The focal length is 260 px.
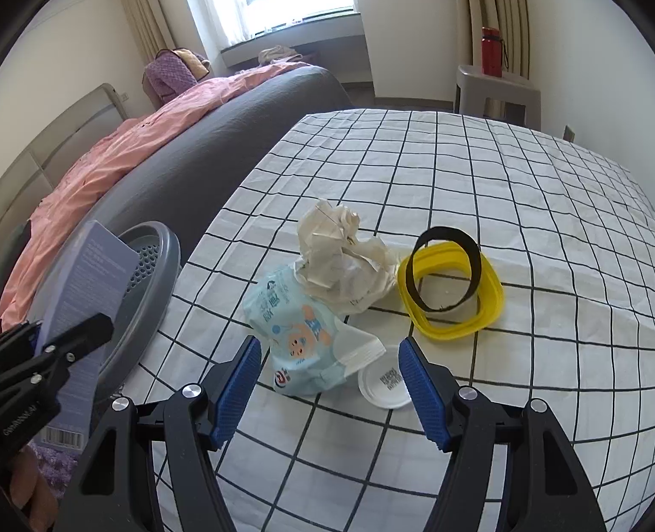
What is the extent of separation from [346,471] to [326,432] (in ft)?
0.095

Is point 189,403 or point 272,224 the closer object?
point 189,403

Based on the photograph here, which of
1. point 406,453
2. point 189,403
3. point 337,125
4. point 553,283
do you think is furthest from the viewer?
point 337,125

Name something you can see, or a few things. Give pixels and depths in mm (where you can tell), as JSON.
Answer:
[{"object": "round white cap", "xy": [383, 385], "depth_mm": 148}, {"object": "checked tablecloth", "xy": [522, 202], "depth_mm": 218}, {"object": "pale blue wet-wipe pack", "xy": [296, 342], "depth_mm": 156}, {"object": "red bottle", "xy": [492, 51]}, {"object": "black band", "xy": [449, 266]}, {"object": "grey stool", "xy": [496, 87], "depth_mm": 530}]

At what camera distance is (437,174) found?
269 mm

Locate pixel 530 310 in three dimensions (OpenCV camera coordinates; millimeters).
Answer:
(151, 32, 150)

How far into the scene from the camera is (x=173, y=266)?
24.1 centimetres

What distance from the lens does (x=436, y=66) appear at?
1223mm

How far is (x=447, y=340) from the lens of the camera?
0.156 m

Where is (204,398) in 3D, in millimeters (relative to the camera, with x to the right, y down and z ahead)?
(-40, 42, 70)

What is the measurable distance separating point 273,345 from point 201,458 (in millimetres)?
120

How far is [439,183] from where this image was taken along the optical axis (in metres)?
0.258

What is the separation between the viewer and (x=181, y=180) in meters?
0.467

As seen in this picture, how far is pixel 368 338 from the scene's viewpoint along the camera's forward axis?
14.2cm

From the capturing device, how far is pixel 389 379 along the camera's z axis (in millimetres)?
150

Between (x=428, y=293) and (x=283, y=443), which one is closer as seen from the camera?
(x=283, y=443)

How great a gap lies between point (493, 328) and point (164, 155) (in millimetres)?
646

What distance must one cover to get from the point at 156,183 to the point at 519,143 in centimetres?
66.3
